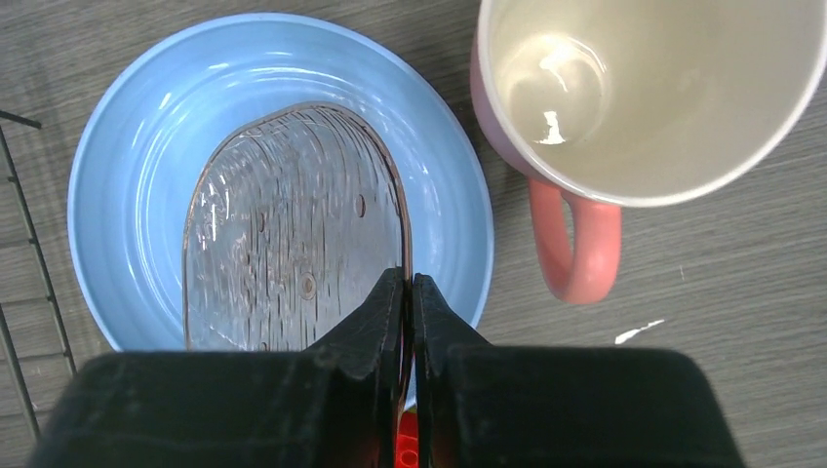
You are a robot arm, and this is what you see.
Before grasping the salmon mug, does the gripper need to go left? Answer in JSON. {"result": false}
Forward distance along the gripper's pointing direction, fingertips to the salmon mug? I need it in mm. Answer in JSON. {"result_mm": 70}
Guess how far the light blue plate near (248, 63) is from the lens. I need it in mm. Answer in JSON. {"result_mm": 189}
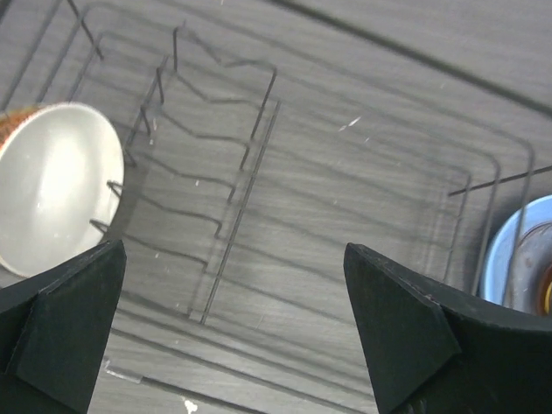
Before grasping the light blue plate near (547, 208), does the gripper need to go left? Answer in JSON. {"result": false}
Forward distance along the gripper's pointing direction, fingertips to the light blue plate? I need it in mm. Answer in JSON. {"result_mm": 142}
